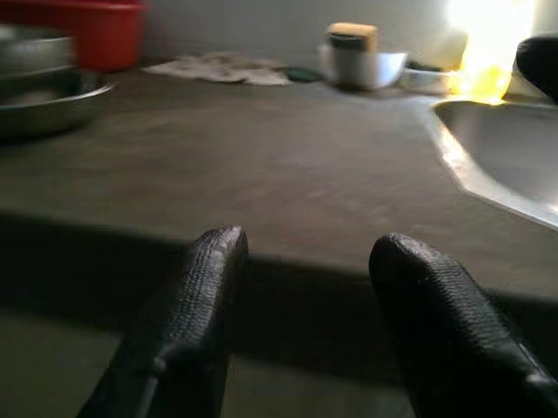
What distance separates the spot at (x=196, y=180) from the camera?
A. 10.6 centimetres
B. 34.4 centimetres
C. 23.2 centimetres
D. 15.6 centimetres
C
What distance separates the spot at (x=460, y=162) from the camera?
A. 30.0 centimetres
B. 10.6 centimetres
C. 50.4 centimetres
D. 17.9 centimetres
A
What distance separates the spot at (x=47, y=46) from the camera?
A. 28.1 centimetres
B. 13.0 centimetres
A
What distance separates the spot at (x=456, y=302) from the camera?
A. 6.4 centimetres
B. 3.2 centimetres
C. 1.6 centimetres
A
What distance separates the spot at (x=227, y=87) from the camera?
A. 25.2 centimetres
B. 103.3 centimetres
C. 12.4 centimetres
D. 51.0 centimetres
D
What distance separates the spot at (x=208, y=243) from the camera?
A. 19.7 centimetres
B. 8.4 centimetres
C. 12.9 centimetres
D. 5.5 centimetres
B
